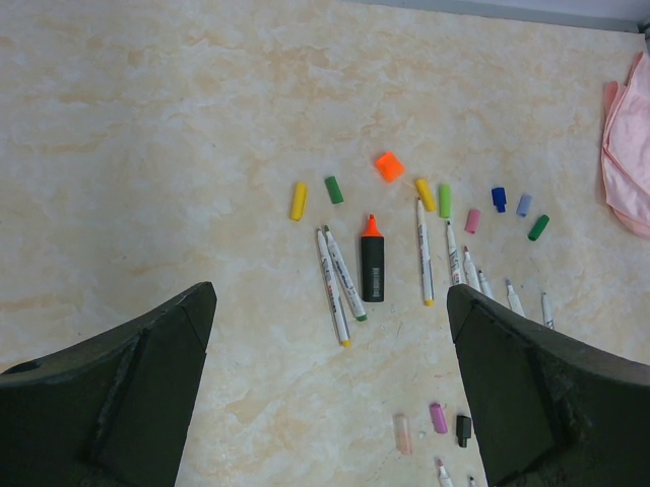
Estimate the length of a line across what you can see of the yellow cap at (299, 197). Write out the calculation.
Real span ≈ 4.2 cm
Opposite edges: (295, 219), (302, 182)
Span in the image = √((302 − 295)² + (219 − 182)²) = 38 px
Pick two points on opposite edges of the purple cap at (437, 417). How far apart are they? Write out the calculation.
Real span ≈ 3.5 cm
Opposite edges: (434, 403), (442, 433)
Span in the image = √((442 − 434)² + (433 − 403)²) = 31 px
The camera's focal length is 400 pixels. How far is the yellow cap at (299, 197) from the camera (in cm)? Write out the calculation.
Distance = focal length × real span / span in the image = 400 × 4.2 / 38 = 44.2 cm
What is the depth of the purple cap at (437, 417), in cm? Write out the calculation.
Distance = focal length × real span / span in the image = 400 × 3.5 / 31 = 45.2 cm
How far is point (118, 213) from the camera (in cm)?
37.7
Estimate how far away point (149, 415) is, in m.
0.097
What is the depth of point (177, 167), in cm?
40.3
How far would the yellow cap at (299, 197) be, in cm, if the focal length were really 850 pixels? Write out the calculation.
Distance = focal length × real span / span in the image = 850 × 4.2 / 38 = 93.9 cm
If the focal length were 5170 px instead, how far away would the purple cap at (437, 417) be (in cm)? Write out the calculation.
Distance = focal length × real span / span in the image = 5170 × 3.5 / 31 = 583.7 cm
